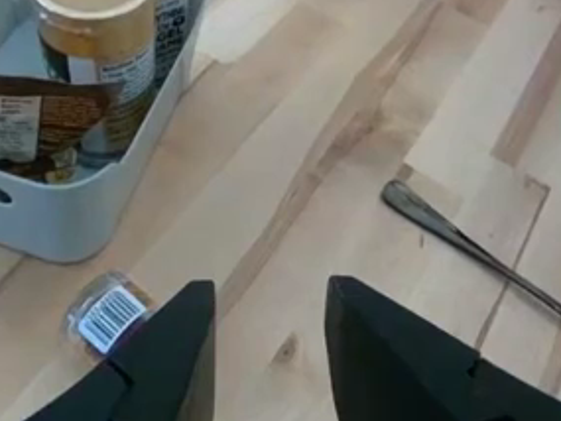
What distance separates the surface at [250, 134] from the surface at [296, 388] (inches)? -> 6.4 inches
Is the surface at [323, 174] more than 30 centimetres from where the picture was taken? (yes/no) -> yes
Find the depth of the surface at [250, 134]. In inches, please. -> Looks like 16.0 inches.
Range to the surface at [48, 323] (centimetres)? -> I'd say 31.2 centimetres.
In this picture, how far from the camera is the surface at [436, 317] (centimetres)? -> Its depth is about 35.8 centimetres.
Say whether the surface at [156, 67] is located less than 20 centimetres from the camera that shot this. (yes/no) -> no
